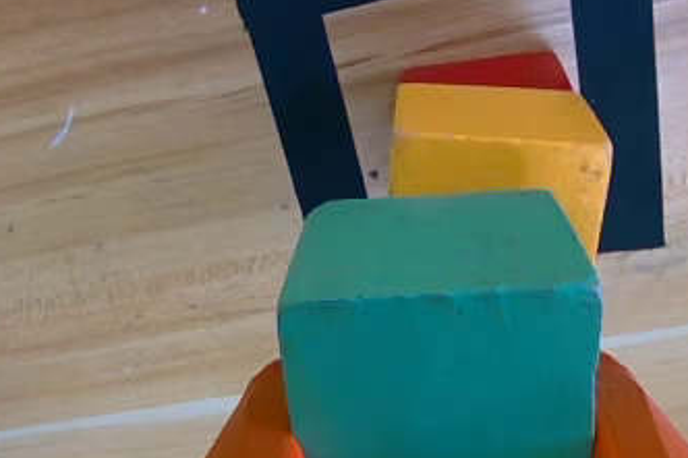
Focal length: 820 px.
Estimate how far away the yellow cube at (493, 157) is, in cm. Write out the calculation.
Actual size ~ 3.9 cm
Endpoints: (393, 140), (608, 178)
Size in the image = sqrt((608 - 393)**2 + (178 - 140)**2) = 218 px
Depth = focal length * actual size / size in the image = 820 * 3.9 / 218 = 14.7 cm
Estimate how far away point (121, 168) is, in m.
0.233
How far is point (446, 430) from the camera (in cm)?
10.8
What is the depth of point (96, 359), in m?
0.267
